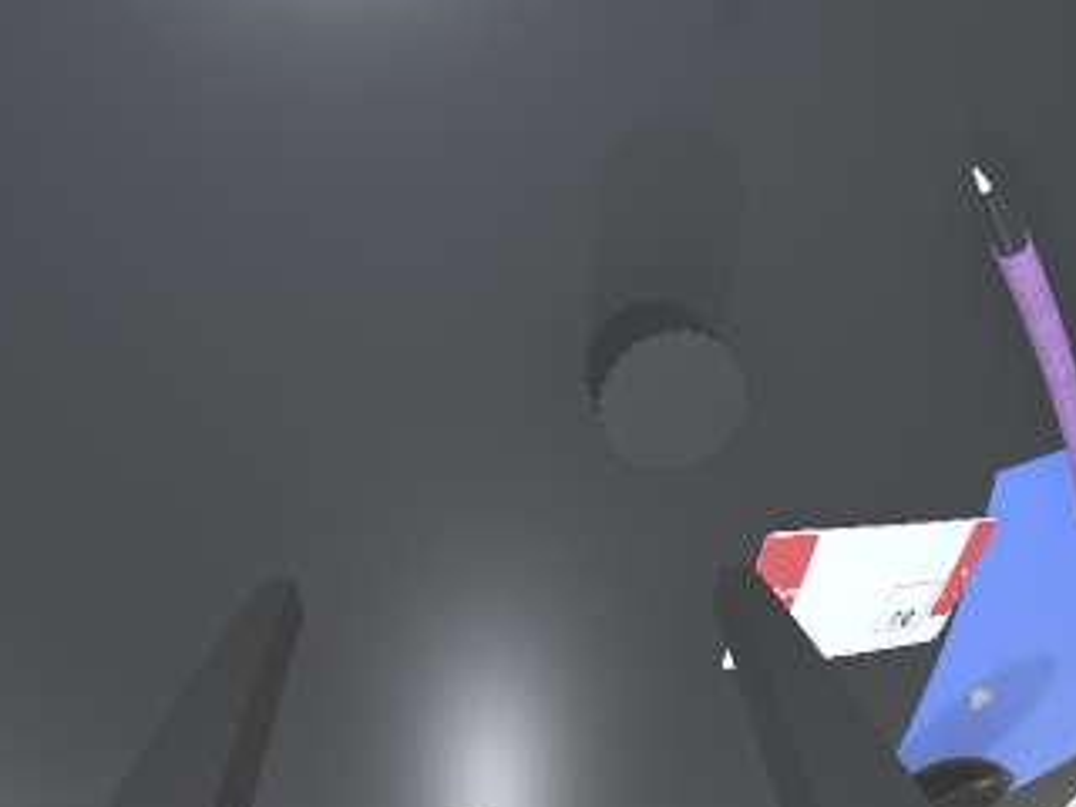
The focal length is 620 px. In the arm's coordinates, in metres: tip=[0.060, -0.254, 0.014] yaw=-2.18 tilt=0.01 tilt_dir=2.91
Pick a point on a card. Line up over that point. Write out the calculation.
Card: at (872, 580)
Where the gripper would land: (504, 455)
Gap right in the image ≈ 0.107 m
Gap up in the image ≈ -0.046 m
Image right, in the arm's axes = (cos(yaw), sin(yaw)) = (cos(-2.18), sin(-2.18)) = (-0.572, -0.820)
Image up, in the arm's axes = (-sin(yaw), cos(yaw)) = (0.820, -0.572)
Move = gap right × image right + gap up × image up = 0.107 × (-0.572, -0.820) + (-0.046) × (0.820, -0.572) = (-0.099, -0.061) m
Target = tip + move = (0.060, -0.254) + (-0.099, -0.061) = (-0.039, -0.315) m
Distance to move = √((-0.099)² + (-0.061)²) = 0.116 m
Lined up to begin with (within 0.02 m)? 0.116 ≥ 0.02, so no
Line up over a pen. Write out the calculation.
Pen: at (1050, 348)
Where the gripper would land: (504, 455)
Gap right in the image ≈ 0.136 m
Gap up in the image ≈ 0.032 m
Image right, in the arm's axes = (cos(yaw), sin(yaw)) = (cos(-2.18), sin(-2.18)) = (-0.572, -0.820)
Image up, in the arm's axes = (-sin(yaw), cos(yaw)) = (0.820, -0.572)
Move = gap right × image right + gap up × image up = 0.136 × (-0.572, -0.820) + 0.032 × (0.820, -0.572) = (-0.052, -0.130) m
Target = tip + move = (0.060, -0.254) + (-0.052, -0.130) = (0.008, -0.384) m
Distance to move = √((-0.052)² + (-0.130)²) = 0.140 m
Lined up to begin with (within 0.02 m)? 0.140 ≥ 0.02, so no
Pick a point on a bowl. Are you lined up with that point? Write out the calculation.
Bowl: at (959, 778)
Where the gripper would land: (504, 455)
Gap right in the image ≈ 0.207 m
Gap up in the image ≈ -0.169 m
Image right, in the arm's axes = (cos(yaw), sin(yaw)) = (cos(-2.18), sin(-2.18)) = (-0.572, -0.820)
Image up, in the arm's axes = (-sin(yaw), cos(yaw)) = (0.820, -0.572)
Move = gap right × image right + gap up × image up = 0.207 × (-0.572, -0.820) + (-0.169) × (0.820, -0.572) = (-0.257, -0.073) m
Target = tip + move = (0.060, -0.254) + (-0.257, -0.073) = (-0.197, -0.327) m
Distance to move = √((-0.257)² + (-0.073)²) = 0.267 m
Lined up (within 0.02 m)? 0.267 ≥ 0.02, so no
